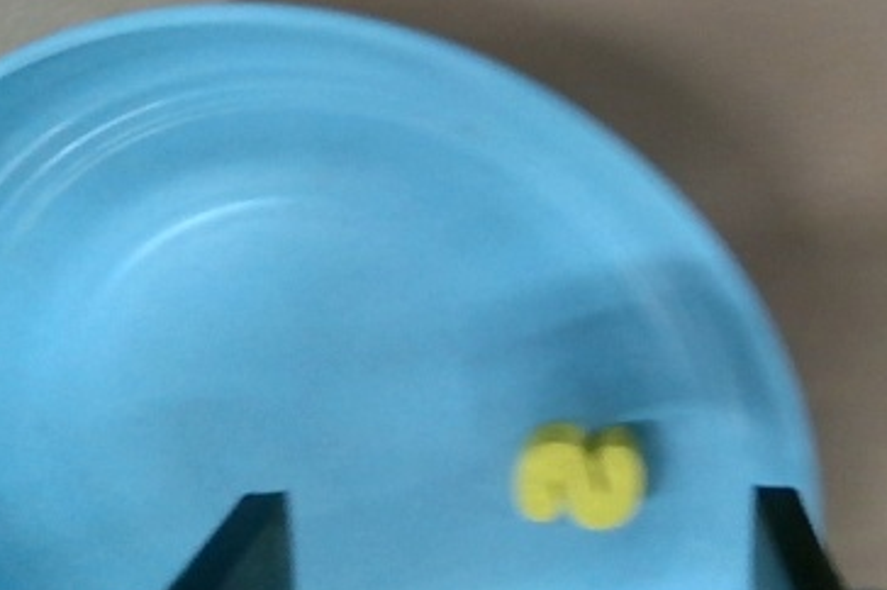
Looking at the image, does the blue plate at (164, 303) sit to the right of the end effector?
=> no
How should the TCP move vertically in its camera image, up or down, to point straight at the blue plate at (164, 303)? Answer in a sentence.
=> To aim directly at the blue plate at (164, 303), the end effector must shift, in its own camera frame, up.
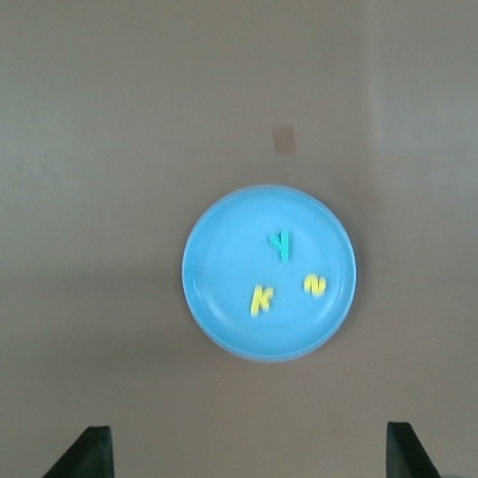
Looking at the image, does the blue plate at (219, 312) sit to the right of the end effector?
=> no
